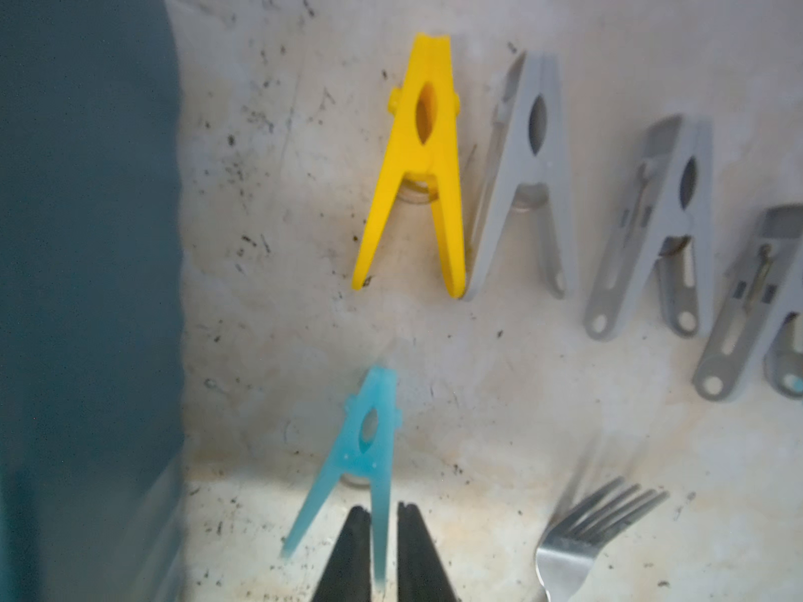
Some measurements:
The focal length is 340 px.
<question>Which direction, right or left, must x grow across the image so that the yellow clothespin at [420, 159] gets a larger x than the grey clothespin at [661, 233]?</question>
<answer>Left</answer>
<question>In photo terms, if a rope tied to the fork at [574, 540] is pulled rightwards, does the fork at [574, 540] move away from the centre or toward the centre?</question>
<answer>Away from the centre</answer>
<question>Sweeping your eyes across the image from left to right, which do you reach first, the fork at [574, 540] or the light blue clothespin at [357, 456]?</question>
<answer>The light blue clothespin</answer>
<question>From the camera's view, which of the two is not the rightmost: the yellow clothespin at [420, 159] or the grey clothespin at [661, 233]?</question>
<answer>The yellow clothespin</answer>
